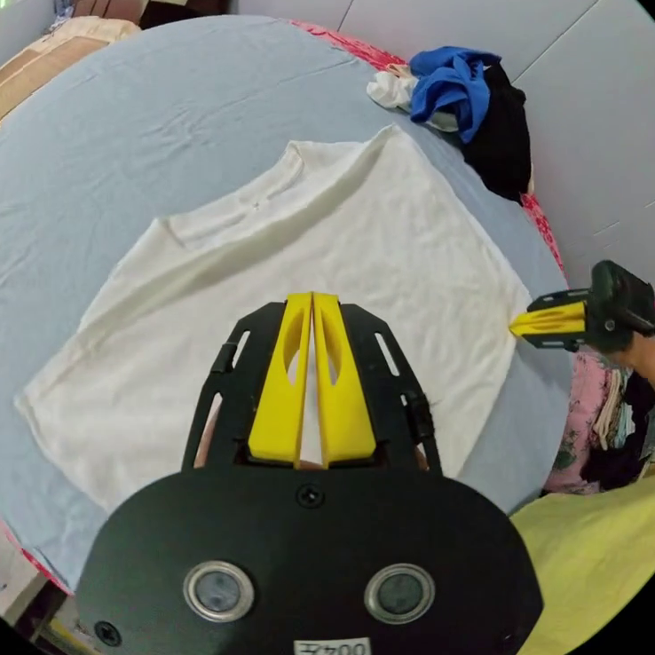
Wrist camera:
Q1. For this image, is the camera closer to the surface at (486, 137) or not, when compared with the surface at (110, 169)? Write 1 for yes and 0 for no.
A1. 0

Q2. What is the distance between the camera and the surface at (169, 108)?
A2. 23.7 centimeters

Q3. The surface at (375, 288) is less than 20 centimeters from camera, true? Write 1 for yes and 0 for no.
A3. 0

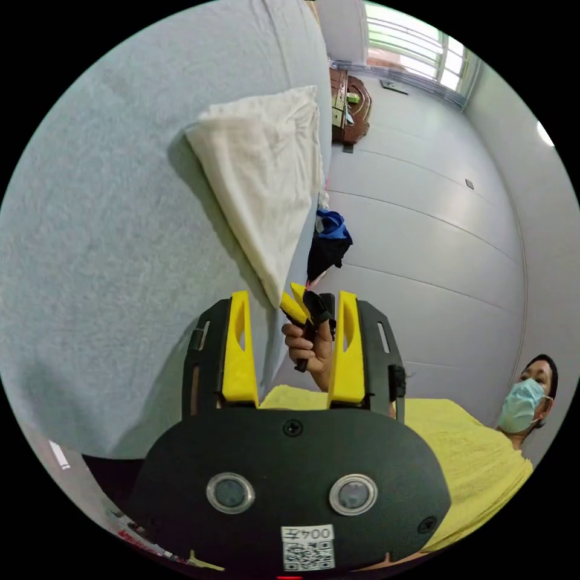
Q4. What is the distance between the camera and the surface at (301, 341)?
A4. 32.5 centimeters

Q5. The surface at (278, 440) is less than 8.4 centimeters from camera, true? Write 1 for yes and 0 for no.
A5. 1

